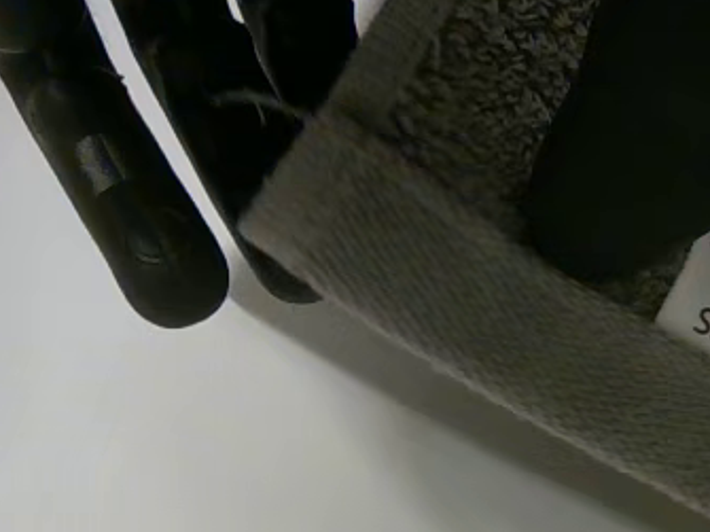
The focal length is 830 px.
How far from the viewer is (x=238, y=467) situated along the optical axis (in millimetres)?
271

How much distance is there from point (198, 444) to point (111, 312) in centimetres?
9.7

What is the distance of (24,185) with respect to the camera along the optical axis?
46.6 centimetres

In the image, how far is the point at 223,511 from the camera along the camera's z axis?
26.8cm

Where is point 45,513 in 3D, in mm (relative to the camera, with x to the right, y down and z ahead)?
(-124, 100, 335)

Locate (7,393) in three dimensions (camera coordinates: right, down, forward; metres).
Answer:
(-0.163, 0.060, 0.396)

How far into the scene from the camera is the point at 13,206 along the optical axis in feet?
1.522

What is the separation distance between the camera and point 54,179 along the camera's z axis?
0.444m

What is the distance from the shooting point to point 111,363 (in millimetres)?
346

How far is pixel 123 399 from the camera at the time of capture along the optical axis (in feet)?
1.084

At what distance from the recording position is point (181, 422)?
0.978 ft

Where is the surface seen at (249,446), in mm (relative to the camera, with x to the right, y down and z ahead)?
(-34, 59, 271)

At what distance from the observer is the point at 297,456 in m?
0.256
